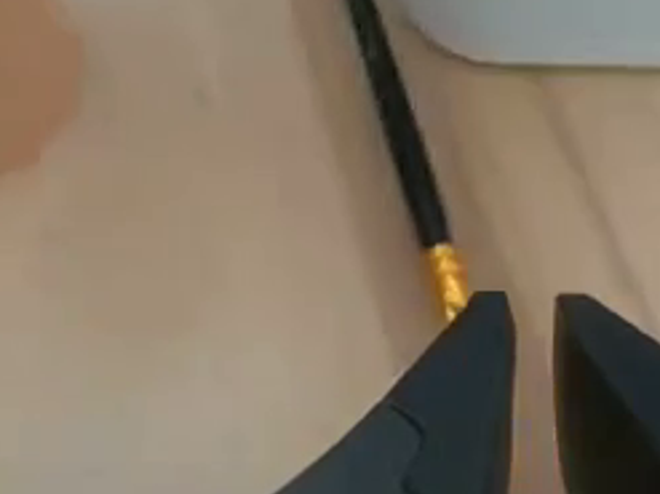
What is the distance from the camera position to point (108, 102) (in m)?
0.20

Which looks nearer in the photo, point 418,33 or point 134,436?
point 134,436

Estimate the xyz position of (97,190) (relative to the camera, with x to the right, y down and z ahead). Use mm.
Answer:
(-47, -12, 187)

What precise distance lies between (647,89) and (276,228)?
0.295 ft

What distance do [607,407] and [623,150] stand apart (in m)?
0.12

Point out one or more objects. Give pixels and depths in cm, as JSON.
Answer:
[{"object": "dark-handled brush", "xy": [388, 102], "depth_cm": 18.9}]

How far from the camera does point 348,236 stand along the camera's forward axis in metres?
0.18

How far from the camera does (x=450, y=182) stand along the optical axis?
183 millimetres

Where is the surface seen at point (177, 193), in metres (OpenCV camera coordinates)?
(-0.031, -0.011, 0.186)

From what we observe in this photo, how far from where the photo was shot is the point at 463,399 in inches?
2.93

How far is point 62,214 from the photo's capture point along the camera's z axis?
0.19 meters

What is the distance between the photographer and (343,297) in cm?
17.4

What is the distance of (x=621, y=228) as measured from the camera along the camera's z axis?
17.6 cm

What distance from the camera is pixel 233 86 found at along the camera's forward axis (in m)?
0.20

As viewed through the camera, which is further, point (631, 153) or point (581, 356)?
point (631, 153)

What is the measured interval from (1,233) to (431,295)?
0.286ft

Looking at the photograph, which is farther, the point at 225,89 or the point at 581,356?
the point at 225,89

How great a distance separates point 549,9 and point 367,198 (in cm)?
5.5
